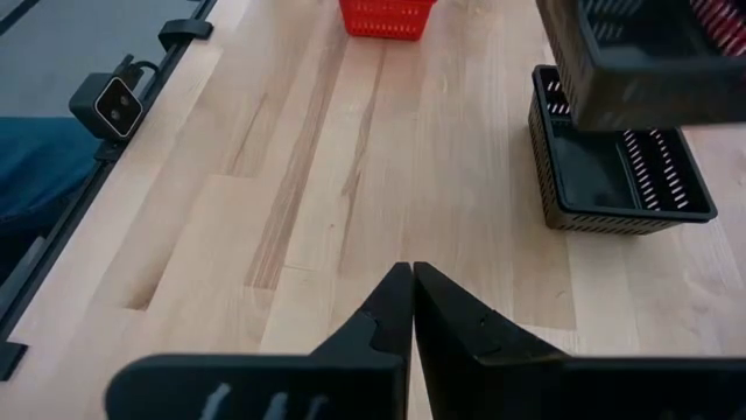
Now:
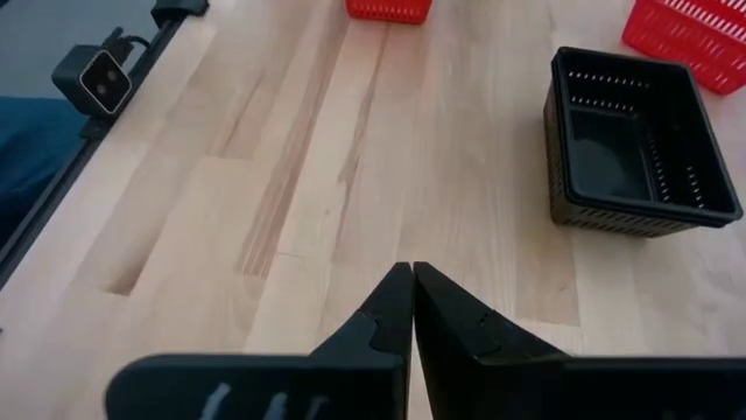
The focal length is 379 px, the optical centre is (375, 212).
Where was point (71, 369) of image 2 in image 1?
[94, 382]
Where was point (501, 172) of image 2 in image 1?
[497, 181]
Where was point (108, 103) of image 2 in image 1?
[121, 127]
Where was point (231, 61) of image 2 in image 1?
[235, 82]
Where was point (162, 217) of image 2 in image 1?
[175, 235]
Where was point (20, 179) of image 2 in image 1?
[33, 198]
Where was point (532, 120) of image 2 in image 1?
[522, 131]
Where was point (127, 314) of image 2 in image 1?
[145, 328]
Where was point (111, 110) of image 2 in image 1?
[124, 133]
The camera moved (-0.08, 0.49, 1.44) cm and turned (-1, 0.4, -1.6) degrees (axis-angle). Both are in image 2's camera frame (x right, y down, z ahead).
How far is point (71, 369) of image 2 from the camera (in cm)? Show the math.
In image 1: (94, 382)
Lens distortion: small
Without the rotation = (94, 382) rotated by (1, -0.4, 1.6) degrees = (87, 367)
Parallax in x = 87 - 71 = 16 px
Pixels from centre = 87 - 375 = -288 px
Depth = (focal length * move right - pixels from centre * move ahead) / parallax = (379 * (-0.08) - (-288) * 1.44) / 16 = (-30.32 - (-414.72)) / 16 = 384.4 / 16 = 24.0 cm
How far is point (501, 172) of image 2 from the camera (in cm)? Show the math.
In image 1: (497, 181)
Lens distortion: small
Without the rotation = (497, 181) rotated by (1, -0.4, 1.6) degrees = (495, 178)
Parallax in x = 495 - 501 = -6 px, too small to triangulate
Estimated depth ≈ 33.5 cm
